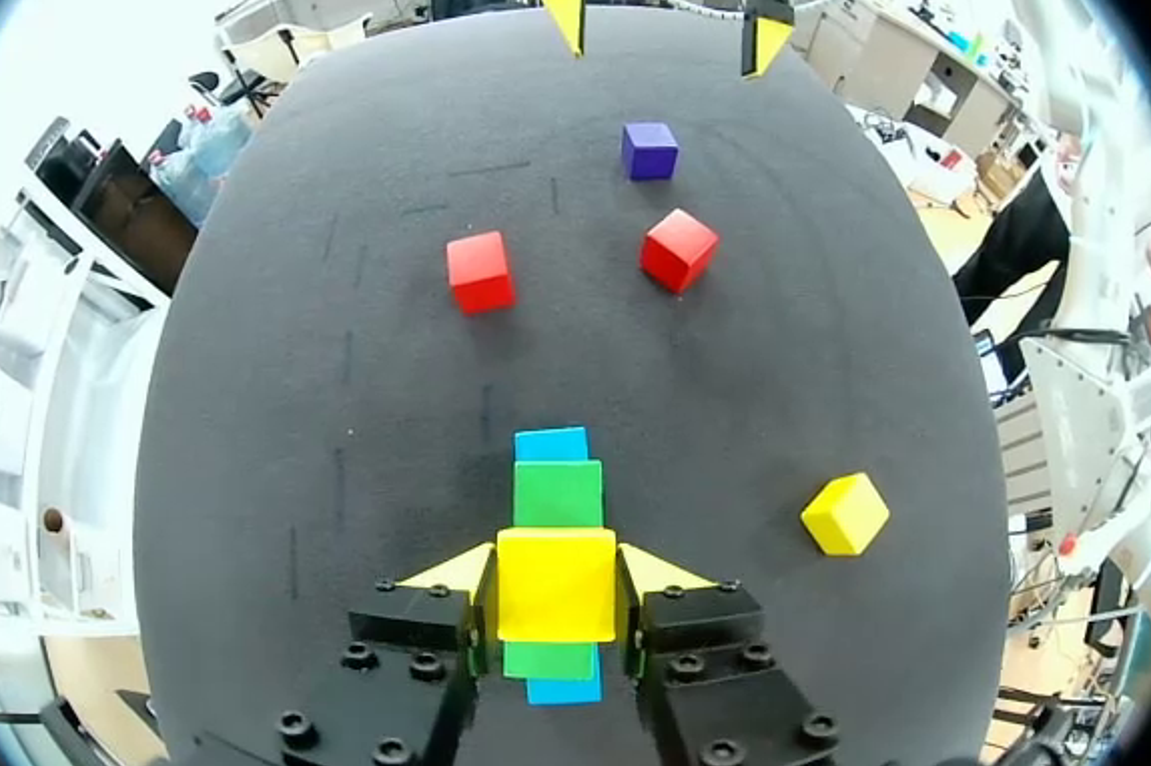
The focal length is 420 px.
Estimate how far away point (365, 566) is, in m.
0.188
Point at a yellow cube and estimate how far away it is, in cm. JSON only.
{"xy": [845, 516], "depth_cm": 15.8}
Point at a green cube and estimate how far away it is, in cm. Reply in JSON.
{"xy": [556, 492], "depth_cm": 14.2}
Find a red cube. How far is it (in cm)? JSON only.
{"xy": [680, 245], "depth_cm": 20.9}
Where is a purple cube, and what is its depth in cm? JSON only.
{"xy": [648, 149], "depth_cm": 23.7}
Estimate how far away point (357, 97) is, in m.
0.331
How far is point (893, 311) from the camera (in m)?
0.227
